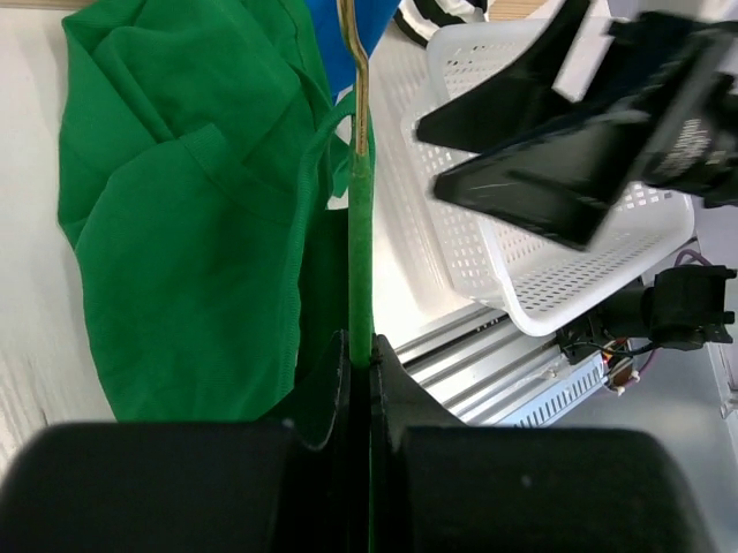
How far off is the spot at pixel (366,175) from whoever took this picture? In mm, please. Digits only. 114
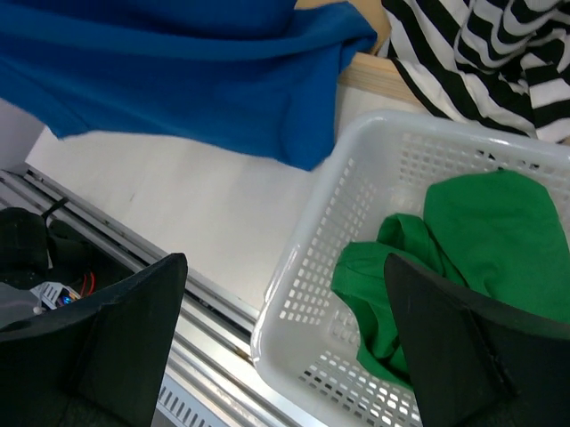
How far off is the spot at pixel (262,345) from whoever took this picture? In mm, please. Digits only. 297
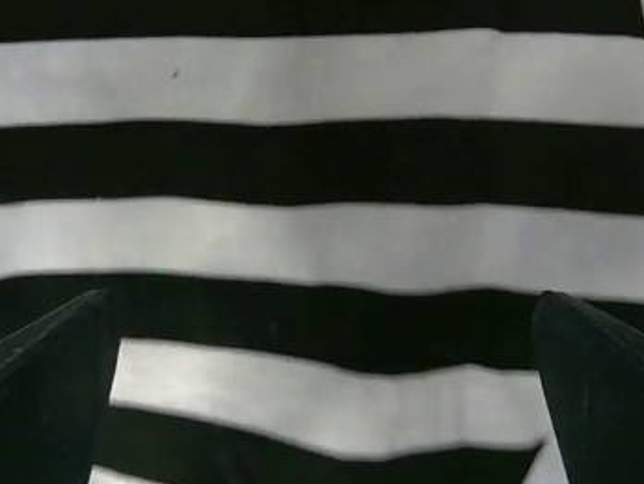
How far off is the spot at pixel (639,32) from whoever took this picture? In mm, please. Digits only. 150
